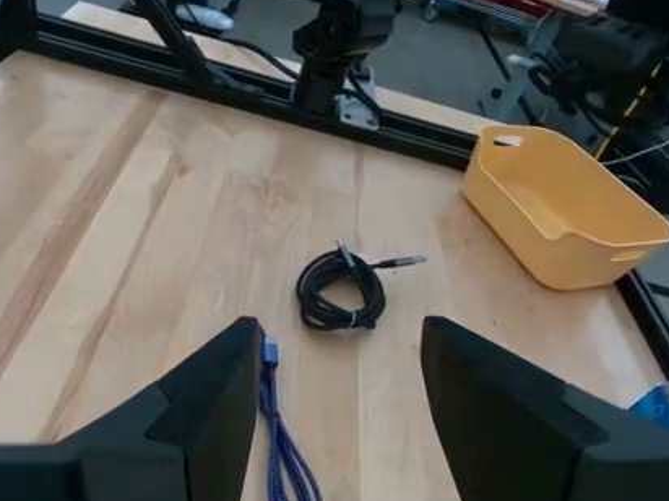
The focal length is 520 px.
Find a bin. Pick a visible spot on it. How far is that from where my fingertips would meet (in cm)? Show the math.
Where the fingertips would meet: at (339, 334), depth ≈ 10.9 cm
Bin: at (564, 208), depth ≈ 61.5 cm
Ahead = object depth − fingertip depth = 61.5 − 10.9 = 50.6 cm
Right of the fingertips ≈ 31.6 cm
Down from the fingertips ≈ -6.3 cm
Straight-line distance = √(ahead² + right² + down²) = √(50.6² + 31.6² + (-6.3)²) = 60.0 cm
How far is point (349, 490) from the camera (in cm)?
31.7
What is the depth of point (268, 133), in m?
0.603
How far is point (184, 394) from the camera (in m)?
0.069
